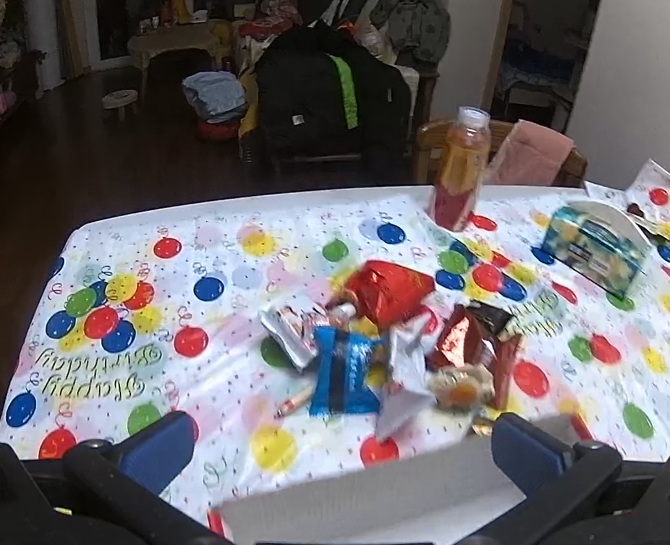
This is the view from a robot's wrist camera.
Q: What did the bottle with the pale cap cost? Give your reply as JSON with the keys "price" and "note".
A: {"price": null, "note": "The photo doesn't show what the bottle cost."}
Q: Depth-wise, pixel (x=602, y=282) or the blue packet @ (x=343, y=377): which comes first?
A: blue packet @ (x=343, y=377)
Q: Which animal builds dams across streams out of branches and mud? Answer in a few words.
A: The beaver
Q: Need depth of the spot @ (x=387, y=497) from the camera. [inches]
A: 12.0
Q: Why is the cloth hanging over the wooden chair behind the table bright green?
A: The cloth over that chair is actually pink, not green.
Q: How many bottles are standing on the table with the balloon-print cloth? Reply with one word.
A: One
